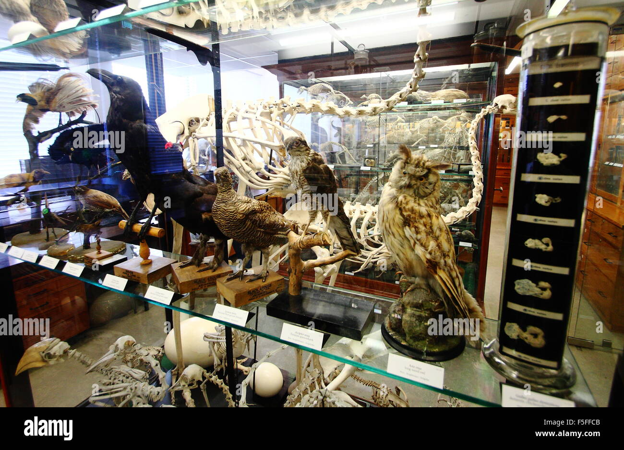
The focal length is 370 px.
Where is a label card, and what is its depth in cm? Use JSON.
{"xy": [530, 399], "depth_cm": 53.2}
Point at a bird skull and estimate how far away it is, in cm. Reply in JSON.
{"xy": [42, 354], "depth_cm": 110.9}
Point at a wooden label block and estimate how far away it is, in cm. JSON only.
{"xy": [249, 288], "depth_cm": 79.4}
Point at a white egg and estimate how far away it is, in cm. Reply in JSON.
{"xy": [195, 343], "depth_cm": 123.1}
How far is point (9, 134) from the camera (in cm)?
115.6
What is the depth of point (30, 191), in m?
1.16
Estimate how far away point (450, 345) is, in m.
0.64
